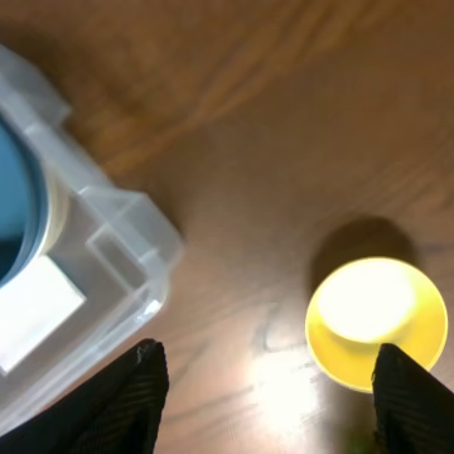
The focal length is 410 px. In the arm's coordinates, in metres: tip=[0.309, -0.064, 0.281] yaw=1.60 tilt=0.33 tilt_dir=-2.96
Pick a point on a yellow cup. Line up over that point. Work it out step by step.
Yellow cup: at (376, 307)
Spot straight below the gripper: (283, 230)
Gap right in the image ≈ 0.089 m
Gap up in the image ≈ -0.073 m
Image right, in the arm's axes = (cos(yaw), sin(yaw)) = (cos(1.60), sin(1.60)) = (-0.029, 1.000)
Image up, in the arm's axes = (-sin(yaw), cos(yaw)) = (-1.000, -0.029)
Move = gap right × image right + gap up × image up = 0.089 × (-0.029, 1.000) + (-0.073) × (-1.000, -0.029) = (0.070, 0.091) m
Target = tip + move = (0.309, -0.064) + (0.070, 0.091) = (0.379, 0.027) m
Distance to move = √(0.070² + 0.091²) = 0.115 m
Lined up already (within 0.02 m)? 0.115 ≥ 0.02, so no
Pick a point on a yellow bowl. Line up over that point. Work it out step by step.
Yellow bowl: at (346, 357)
Spot straight below the gripper: (283, 230)
Gap right in the image ≈ 0.060 m
Gap up in the image ≈ -0.117 m
Image right, in the arm's axes = (cos(yaw), sin(yaw)) = (cos(1.60), sin(1.60)) = (-0.029, 1.000)
Image up, in the arm's axes = (-sin(yaw), cos(yaw)) = (-1.000, -0.029)
Move = gap right × image right + gap up × image up = 0.060 × (-0.029, 1.000) + (-0.117) × (-1.000, -0.029) = (0.115, 0.063) m
Target = tip + move = (0.309, -0.064) + (0.115, 0.063) = (0.424, -0.001) m
Distance to move = √(0.115² + 0.063²) = 0.131 m
Lined up already (within 0.02 m)? 0.131 ≥ 0.02, so no
